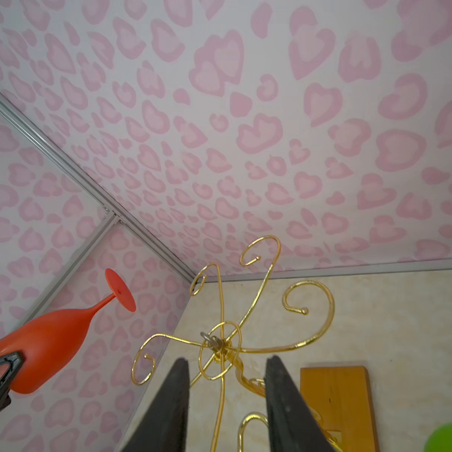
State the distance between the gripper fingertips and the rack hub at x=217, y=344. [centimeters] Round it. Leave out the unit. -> 17
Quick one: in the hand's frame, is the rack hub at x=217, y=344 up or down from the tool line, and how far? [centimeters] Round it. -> down 13
